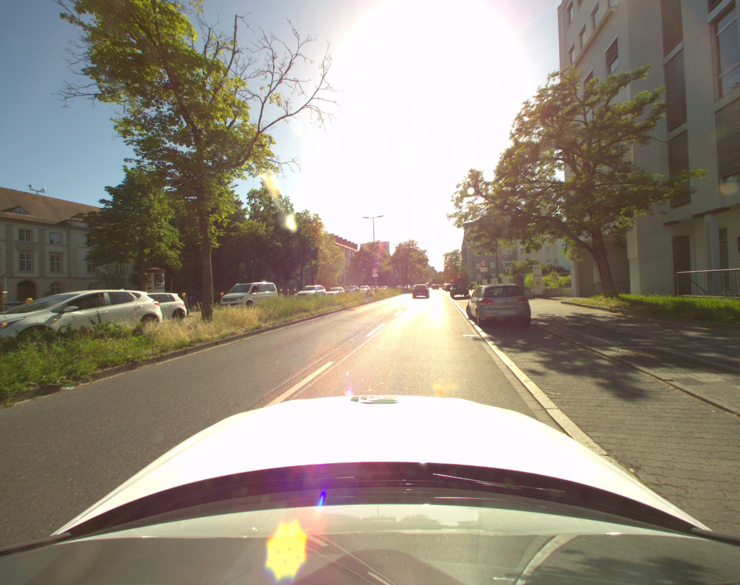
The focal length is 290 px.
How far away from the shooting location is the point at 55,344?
202 inches

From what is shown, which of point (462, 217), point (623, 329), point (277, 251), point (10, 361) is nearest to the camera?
point (10, 361)

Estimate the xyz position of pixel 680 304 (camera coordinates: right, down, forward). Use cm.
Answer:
(1014, 38, 955)

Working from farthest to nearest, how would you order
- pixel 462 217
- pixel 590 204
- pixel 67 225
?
pixel 67 225, pixel 462 217, pixel 590 204

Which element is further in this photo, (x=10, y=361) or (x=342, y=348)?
(x=342, y=348)

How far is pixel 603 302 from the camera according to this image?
13021mm

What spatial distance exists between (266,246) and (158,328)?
36671 mm

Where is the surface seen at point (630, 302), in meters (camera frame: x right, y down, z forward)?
(10.63, 0.42, 11.93)

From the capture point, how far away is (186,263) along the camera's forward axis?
40.0 m

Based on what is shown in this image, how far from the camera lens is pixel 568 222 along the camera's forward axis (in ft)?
47.0

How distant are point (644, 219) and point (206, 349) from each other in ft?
65.1

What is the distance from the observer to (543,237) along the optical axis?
51.9 ft

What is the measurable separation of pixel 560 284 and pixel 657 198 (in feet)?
45.8

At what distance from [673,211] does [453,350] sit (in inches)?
601

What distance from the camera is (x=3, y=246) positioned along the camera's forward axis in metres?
39.7

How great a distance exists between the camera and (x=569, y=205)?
38.8ft

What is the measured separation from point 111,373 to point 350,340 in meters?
4.96

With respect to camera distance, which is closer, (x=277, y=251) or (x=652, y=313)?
(x=652, y=313)

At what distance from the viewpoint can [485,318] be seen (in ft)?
33.1

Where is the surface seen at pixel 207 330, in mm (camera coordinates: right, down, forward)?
(-4478, 1033, 8108)

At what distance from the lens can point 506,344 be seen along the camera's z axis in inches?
288

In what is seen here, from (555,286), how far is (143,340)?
26.5 m

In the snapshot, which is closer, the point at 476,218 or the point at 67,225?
the point at 476,218
